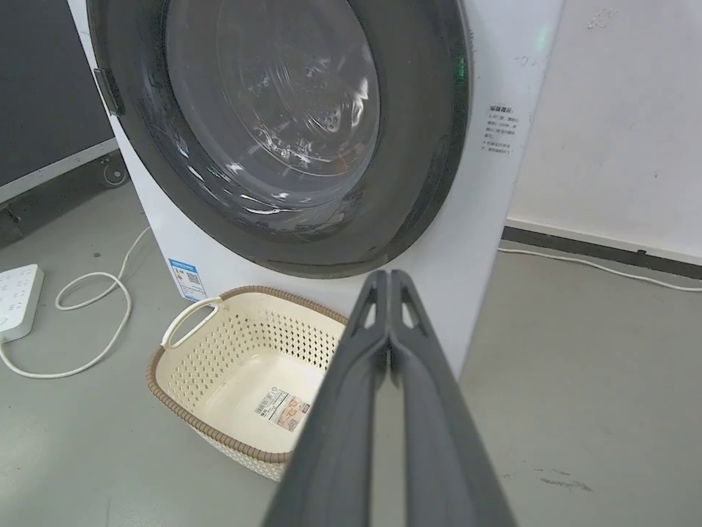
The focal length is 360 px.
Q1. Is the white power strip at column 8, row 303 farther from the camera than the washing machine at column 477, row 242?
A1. Yes

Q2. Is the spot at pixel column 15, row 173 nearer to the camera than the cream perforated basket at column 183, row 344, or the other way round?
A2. cream perforated basket at column 183, row 344

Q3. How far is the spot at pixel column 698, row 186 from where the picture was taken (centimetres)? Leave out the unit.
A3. 72.9

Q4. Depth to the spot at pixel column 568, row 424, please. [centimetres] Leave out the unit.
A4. 58.7

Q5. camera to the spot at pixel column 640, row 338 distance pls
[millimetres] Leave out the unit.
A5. 715

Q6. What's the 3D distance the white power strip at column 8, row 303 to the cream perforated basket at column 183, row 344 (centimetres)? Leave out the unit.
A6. 56.6

